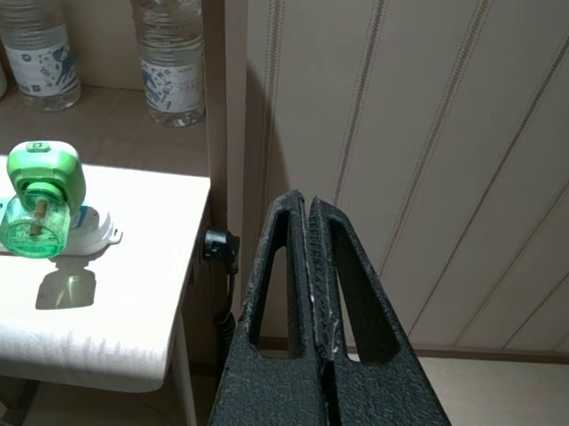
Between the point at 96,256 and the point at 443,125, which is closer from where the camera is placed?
the point at 96,256

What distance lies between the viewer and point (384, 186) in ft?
2.162

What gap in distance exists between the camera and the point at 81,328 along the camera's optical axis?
13.30 inches

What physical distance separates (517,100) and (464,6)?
138mm

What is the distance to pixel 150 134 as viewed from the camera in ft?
1.645

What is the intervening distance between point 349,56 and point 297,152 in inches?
5.90

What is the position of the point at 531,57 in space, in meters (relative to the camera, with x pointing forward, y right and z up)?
(0.517, 0.259, 0.164)

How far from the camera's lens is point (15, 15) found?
455mm

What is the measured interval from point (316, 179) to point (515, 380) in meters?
0.772

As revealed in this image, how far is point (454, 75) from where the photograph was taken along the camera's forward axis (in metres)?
0.536

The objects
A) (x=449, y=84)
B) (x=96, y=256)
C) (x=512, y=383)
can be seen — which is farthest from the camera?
(x=512, y=383)

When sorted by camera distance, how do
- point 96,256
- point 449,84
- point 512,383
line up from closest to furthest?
point 96,256, point 449,84, point 512,383

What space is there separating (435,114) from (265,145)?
0.210 meters

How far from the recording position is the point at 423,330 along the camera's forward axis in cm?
93.6

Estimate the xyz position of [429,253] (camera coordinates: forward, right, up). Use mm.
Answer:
(755, 226, -63)

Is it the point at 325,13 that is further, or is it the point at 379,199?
the point at 379,199

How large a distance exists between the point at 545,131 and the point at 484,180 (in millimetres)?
92

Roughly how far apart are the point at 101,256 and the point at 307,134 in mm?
311

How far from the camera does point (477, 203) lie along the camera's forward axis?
0.675 meters

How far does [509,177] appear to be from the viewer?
0.638m

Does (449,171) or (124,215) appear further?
(449,171)

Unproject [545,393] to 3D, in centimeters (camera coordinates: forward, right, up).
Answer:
(107.1, 58.1, -40.4)

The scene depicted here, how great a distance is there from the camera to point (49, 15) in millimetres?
468
